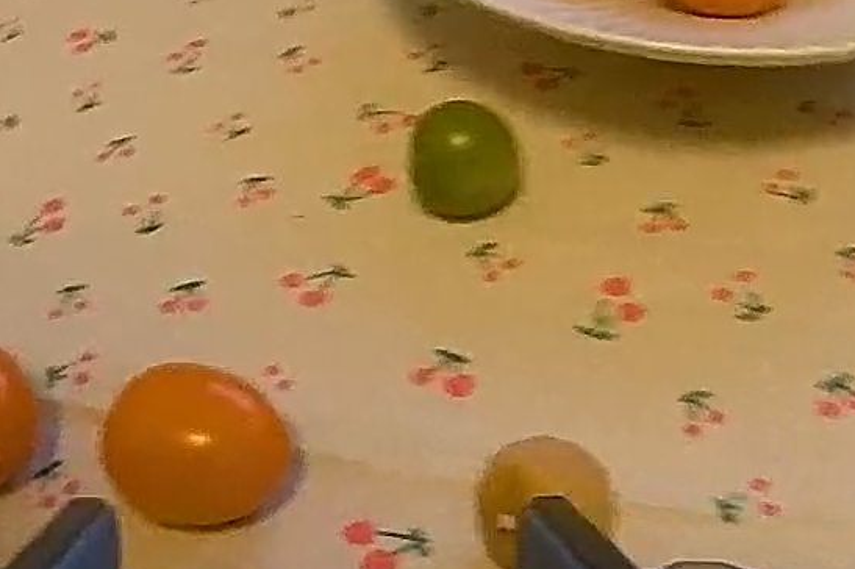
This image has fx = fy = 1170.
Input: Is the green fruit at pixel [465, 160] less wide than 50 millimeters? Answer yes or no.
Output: Yes
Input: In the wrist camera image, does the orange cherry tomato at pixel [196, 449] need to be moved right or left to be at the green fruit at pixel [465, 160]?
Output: Right
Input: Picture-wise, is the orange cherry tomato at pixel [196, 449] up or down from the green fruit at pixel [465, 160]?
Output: Down
